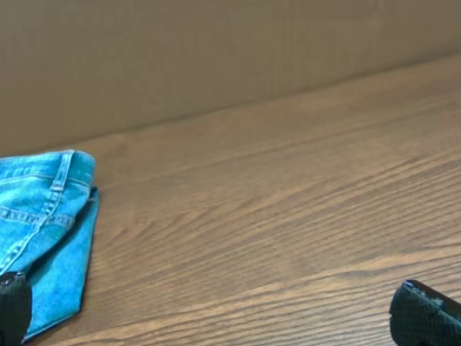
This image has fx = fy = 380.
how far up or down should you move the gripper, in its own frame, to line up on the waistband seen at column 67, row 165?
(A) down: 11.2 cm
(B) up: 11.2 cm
(A)
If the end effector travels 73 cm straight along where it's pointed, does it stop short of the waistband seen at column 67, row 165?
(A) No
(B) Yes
(A)
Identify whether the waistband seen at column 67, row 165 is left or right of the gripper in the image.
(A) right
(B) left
(B)
